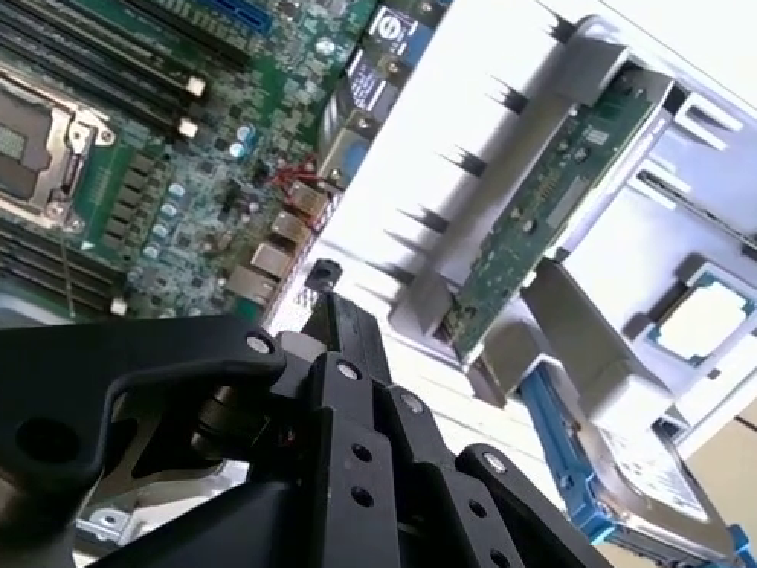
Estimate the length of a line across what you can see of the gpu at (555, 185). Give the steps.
Physical size ~ 15.4 cm
Edge pixels: (446, 332), (637, 77)
Size in pixels = sqrt((637 - 446)**2 + (332 - 77)**2) = 319 px
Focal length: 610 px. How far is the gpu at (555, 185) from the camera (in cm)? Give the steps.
Depth = focal length * physical size / size in pixels = 610 * 15.4 / 319 = 29.4 cm
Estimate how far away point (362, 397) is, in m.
0.112
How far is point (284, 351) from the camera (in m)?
0.116
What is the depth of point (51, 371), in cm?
7.9
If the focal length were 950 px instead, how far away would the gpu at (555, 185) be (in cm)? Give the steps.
Depth = focal length * physical size / size in pixels = 950 * 15.4 / 319 = 45.9 cm
